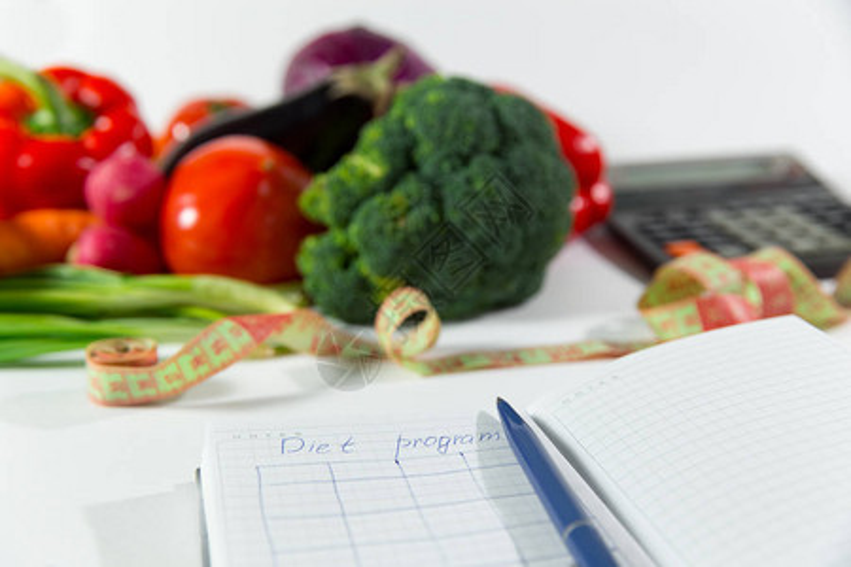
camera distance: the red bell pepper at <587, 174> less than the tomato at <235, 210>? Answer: no
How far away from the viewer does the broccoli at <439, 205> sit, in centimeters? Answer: 82.0 centimeters
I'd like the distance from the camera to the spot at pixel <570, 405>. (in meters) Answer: 0.686 meters
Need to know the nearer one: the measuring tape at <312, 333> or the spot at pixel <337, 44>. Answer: the measuring tape at <312, 333>
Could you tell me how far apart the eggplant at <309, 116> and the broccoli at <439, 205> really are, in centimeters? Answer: 13.9 centimeters
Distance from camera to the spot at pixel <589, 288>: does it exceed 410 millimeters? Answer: yes
